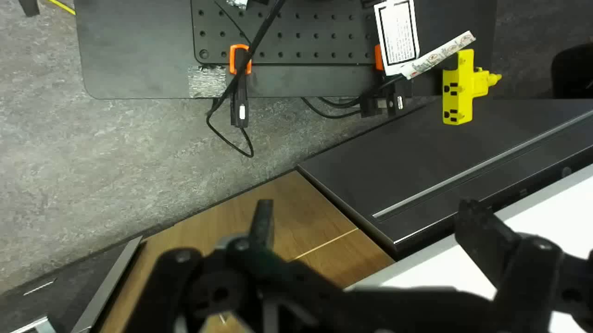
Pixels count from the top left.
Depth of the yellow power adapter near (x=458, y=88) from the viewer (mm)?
I'd estimate 495 mm.

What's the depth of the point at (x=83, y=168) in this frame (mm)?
Around 1169 mm.

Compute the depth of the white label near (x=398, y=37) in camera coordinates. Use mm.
The camera is 466 mm from the white label near (x=398, y=37).

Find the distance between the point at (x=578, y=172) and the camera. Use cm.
51.3 cm from the camera.

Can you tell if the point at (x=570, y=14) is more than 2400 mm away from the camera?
no

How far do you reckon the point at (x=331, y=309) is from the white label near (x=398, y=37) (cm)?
I get 45.9 cm.

